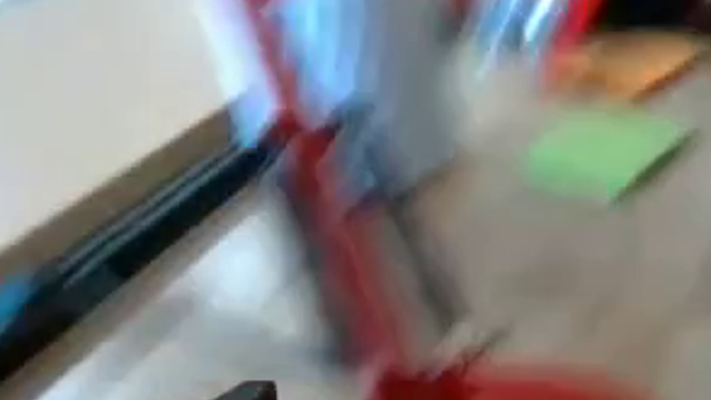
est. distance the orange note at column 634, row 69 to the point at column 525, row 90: 7.7 cm
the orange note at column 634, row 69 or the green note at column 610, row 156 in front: the green note
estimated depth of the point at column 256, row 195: 48.3 cm
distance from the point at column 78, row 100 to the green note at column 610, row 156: 51.4 cm
